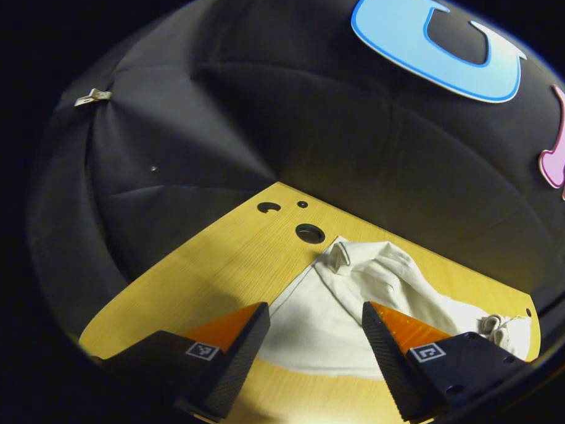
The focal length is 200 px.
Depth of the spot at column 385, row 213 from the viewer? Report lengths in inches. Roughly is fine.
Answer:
Roughly 14 in
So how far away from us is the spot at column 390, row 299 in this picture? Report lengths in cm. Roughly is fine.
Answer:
Roughly 20 cm
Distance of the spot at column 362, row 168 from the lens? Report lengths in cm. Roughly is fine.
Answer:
Roughly 32 cm
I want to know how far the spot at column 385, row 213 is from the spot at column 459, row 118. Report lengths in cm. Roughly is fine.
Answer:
Roughly 26 cm
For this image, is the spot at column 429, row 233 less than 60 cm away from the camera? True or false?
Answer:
True
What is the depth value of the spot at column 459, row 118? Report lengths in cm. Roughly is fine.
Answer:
Roughly 16 cm
